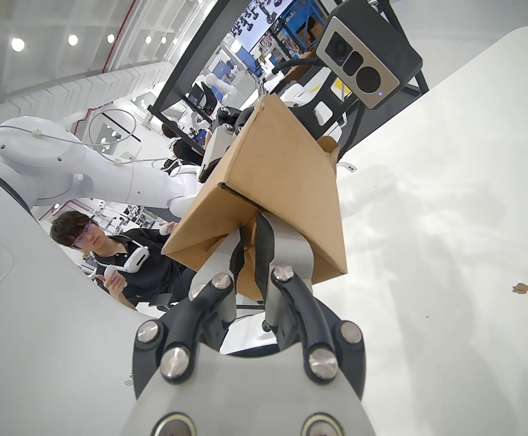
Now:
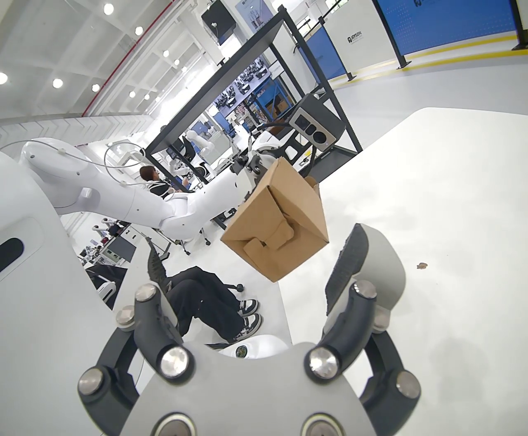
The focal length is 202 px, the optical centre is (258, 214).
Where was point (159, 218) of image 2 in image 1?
[166, 199]
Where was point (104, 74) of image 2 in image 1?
[117, 21]
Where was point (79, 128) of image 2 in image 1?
[102, 85]
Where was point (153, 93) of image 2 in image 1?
[170, 34]
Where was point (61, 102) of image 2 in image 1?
[81, 60]
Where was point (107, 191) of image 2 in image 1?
[100, 173]
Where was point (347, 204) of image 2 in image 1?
[401, 174]
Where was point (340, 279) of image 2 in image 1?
on the gripper
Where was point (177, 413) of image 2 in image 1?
on the gripper
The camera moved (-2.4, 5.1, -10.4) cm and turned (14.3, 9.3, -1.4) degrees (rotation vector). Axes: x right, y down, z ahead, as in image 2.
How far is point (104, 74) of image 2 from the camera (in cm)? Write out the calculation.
In image 1: (117, 21)
Lens distortion: too large to triangulate
Depth by eye ≈ 404.9 cm
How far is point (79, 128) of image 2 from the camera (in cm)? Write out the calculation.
In image 1: (102, 85)
Lens distortion: too large to triangulate
Depth by eye ≈ 350.7 cm
